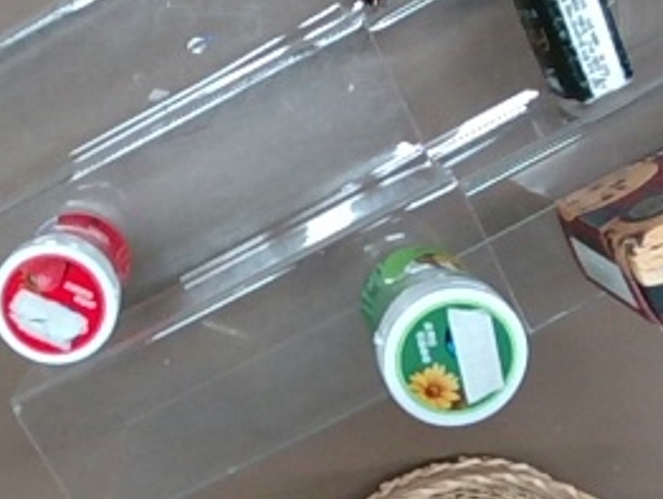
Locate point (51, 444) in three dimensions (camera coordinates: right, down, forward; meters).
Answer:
(-0.141, 0.098, 0.493)

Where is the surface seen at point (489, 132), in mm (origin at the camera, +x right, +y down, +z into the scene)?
(88, -65, 574)

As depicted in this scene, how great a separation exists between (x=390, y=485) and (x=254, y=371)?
153 mm

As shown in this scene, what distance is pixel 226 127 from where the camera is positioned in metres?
0.556

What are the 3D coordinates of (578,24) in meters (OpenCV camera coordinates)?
(0.110, -0.101, 0.466)

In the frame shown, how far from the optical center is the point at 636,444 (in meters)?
0.626

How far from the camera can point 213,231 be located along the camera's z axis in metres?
0.569

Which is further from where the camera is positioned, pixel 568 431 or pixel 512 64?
pixel 568 431

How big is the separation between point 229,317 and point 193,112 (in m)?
0.118

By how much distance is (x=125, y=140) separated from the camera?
54.9 centimetres

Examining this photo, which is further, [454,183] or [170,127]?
[170,127]

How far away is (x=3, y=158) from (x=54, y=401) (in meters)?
0.145

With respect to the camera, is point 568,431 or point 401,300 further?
point 568,431

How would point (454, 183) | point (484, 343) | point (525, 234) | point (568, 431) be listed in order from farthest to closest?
1. point (568, 431)
2. point (525, 234)
3. point (454, 183)
4. point (484, 343)

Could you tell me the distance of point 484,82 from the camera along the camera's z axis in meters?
0.570

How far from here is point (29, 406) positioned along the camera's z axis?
0.487 metres

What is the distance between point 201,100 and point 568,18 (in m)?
0.197

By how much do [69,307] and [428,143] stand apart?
252mm

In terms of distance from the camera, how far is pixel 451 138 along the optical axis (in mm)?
575

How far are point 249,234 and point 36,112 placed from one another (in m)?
0.136

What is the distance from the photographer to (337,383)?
1.625 ft

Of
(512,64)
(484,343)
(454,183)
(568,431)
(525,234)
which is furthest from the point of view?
(568,431)

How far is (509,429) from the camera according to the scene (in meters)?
0.616
